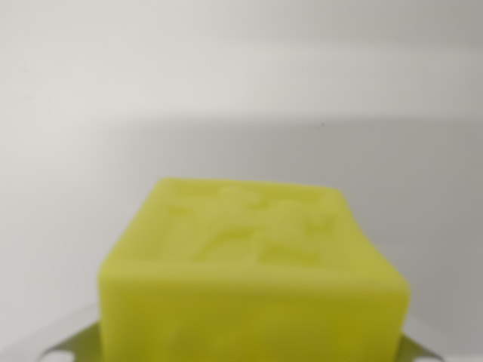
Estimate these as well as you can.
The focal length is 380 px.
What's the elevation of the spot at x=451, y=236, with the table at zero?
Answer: 0.0 cm
